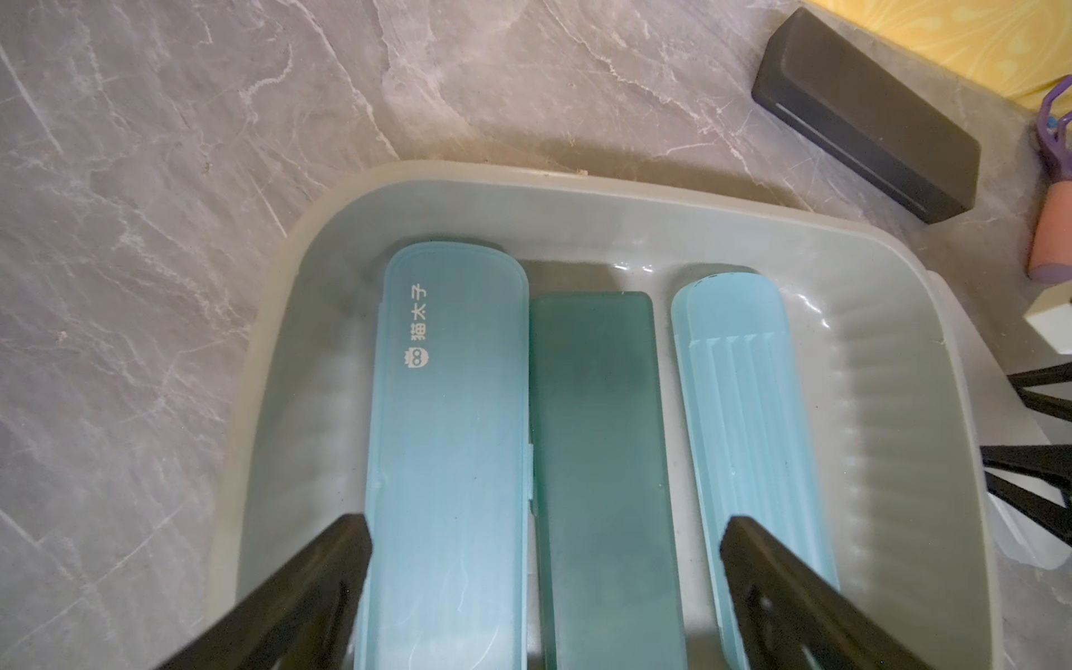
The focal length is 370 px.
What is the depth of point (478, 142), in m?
0.232
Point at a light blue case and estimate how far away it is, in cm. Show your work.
Location: (441, 617)
Edges: (369, 454), (531, 459)
Size in pixels = sqrt((531 - 369)^2 + (459 - 454)^2) = 162 px
True size ≈ 7.6 cm
Distance from the camera = focal length * true size / size in pixels = 370 * 7.6 / 162 = 17.4 cm
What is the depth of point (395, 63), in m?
0.226
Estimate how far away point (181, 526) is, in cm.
16.9
